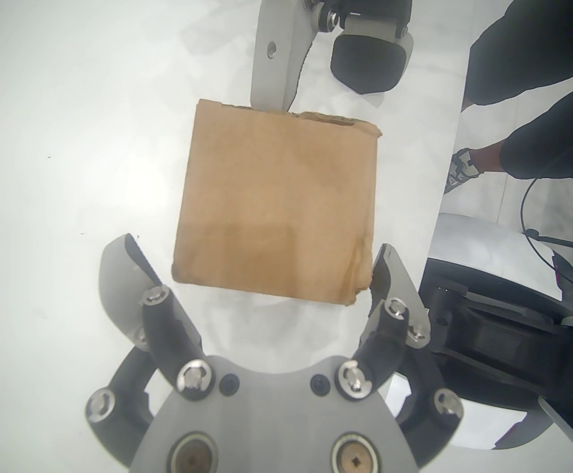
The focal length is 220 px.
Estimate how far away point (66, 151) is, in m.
0.173
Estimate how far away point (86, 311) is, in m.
0.165
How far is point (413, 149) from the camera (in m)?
0.182
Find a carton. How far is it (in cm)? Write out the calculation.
Location: (275, 202)
Edges: (268, 293), (293, 113)
Size in the image = √((293 - 268)² + (293 - 113)²) = 182 px
Actual size ≈ 8.7 cm
Distance = focal length · actual size / size in the image = 220 · 8.7 / 182 = 10.5 cm
